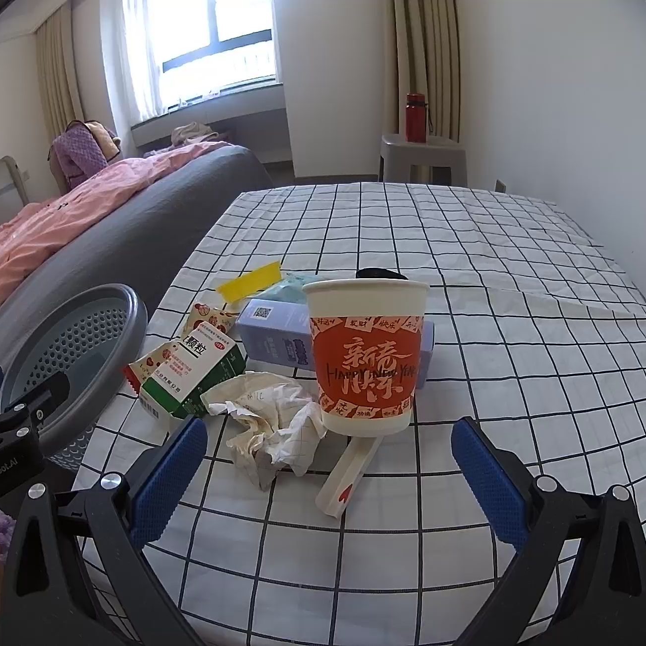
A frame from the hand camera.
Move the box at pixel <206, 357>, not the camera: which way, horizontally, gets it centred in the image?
right
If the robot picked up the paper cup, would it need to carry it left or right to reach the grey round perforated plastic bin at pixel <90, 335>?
left
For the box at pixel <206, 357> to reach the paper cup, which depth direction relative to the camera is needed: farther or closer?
closer
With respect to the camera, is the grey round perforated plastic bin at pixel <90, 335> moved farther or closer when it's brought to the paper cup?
closer
